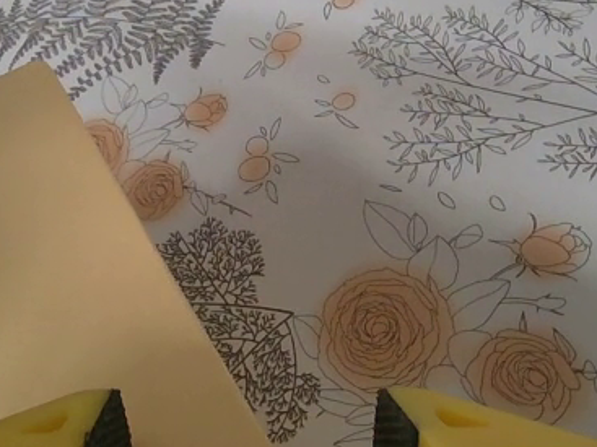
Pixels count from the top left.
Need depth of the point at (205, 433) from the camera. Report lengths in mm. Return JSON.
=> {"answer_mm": 109}
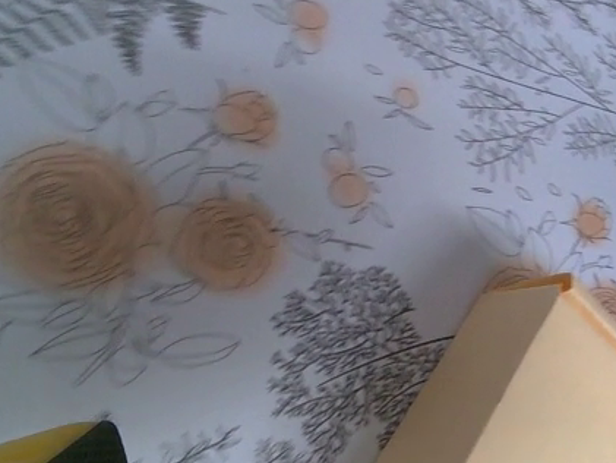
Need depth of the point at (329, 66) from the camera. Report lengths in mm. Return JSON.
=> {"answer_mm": 191}
